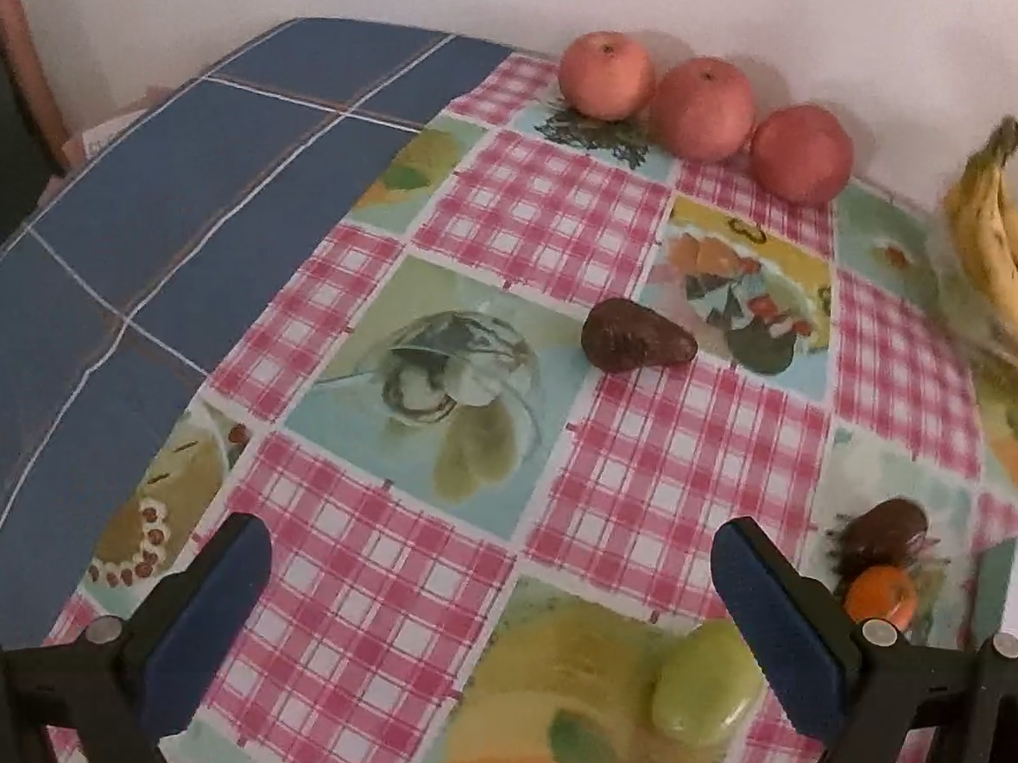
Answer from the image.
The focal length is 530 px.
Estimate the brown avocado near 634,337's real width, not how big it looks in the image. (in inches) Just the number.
1.2
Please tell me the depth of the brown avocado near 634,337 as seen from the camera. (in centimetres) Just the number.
22.5
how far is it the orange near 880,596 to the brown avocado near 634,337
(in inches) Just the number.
6.4
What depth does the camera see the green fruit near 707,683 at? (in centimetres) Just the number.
14.7
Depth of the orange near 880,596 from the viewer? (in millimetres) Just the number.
163
